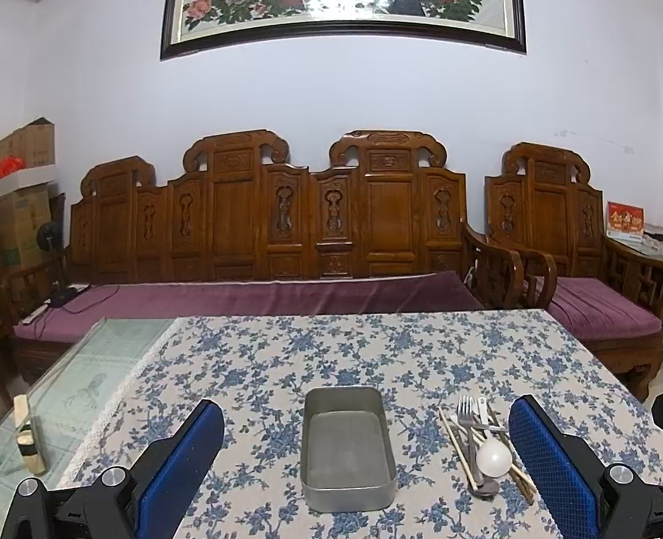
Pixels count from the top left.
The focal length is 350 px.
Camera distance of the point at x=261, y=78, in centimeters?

146.3cm

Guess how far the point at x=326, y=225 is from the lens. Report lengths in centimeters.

155.3cm

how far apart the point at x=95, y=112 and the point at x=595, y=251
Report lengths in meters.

2.809m

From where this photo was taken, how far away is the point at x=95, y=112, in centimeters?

152.3cm

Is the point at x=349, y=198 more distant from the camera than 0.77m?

yes

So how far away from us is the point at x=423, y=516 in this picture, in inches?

14.0in

